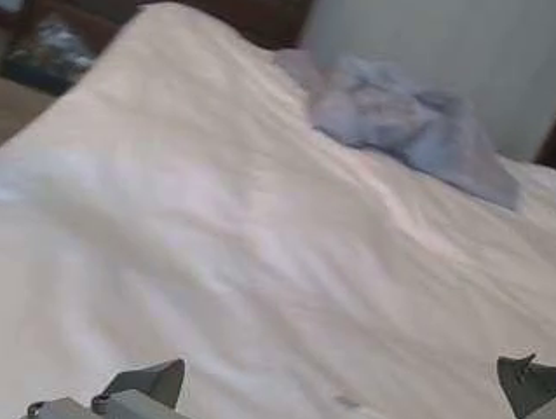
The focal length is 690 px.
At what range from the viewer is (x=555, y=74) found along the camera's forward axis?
363.8 centimetres

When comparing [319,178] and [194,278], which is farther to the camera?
[319,178]

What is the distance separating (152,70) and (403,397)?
667 millimetres

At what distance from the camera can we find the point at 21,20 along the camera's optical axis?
9.380 ft

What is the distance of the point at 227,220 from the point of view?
588 mm

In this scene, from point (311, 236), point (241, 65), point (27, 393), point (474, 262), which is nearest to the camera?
point (27, 393)

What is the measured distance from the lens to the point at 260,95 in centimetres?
113.6

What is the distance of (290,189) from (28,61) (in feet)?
7.822

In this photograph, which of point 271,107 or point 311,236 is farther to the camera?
point 271,107

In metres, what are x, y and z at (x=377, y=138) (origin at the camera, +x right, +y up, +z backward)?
(0.156, 0.111, -1.074)

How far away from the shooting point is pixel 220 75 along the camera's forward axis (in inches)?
44.91

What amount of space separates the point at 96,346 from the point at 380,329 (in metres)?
0.240

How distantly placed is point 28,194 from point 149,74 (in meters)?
0.492

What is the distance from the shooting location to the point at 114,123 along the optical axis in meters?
0.673

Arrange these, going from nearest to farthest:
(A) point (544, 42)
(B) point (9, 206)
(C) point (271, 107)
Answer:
(B) point (9, 206) → (C) point (271, 107) → (A) point (544, 42)

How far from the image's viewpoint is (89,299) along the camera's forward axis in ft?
1.312

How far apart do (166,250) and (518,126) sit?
3.555 metres

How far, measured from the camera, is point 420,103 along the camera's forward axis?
3.629ft

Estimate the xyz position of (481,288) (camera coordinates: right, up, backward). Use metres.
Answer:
(0.212, -0.082, -0.705)

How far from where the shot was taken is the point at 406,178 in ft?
3.222

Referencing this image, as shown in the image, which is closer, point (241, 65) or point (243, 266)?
point (243, 266)

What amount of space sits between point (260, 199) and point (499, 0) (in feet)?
10.600

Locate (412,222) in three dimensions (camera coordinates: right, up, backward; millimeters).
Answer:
(161, -16, -817)
